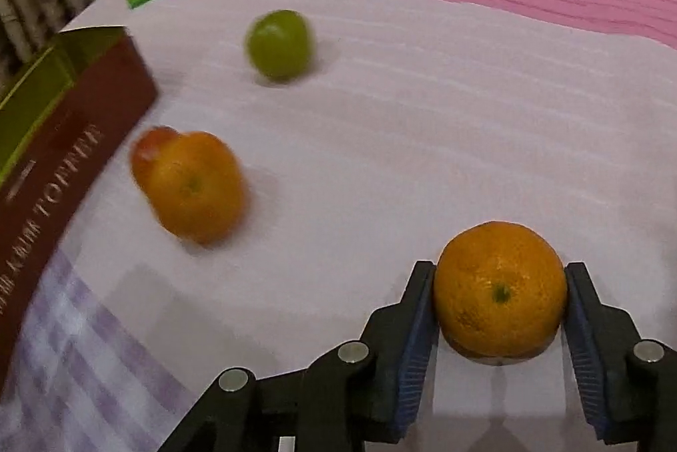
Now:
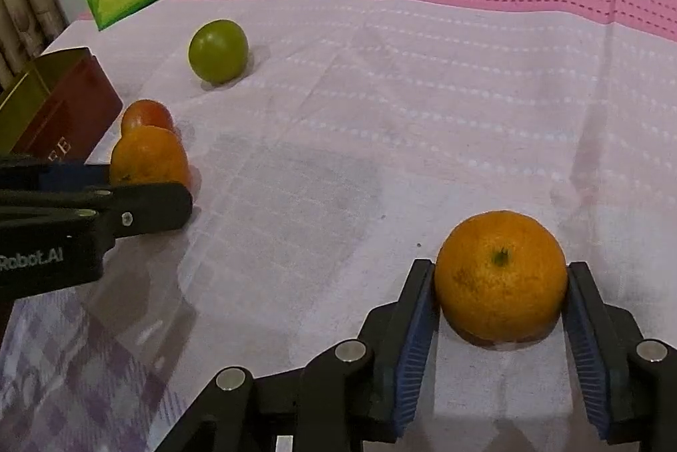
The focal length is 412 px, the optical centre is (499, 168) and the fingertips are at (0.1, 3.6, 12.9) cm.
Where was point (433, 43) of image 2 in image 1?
[516, 57]
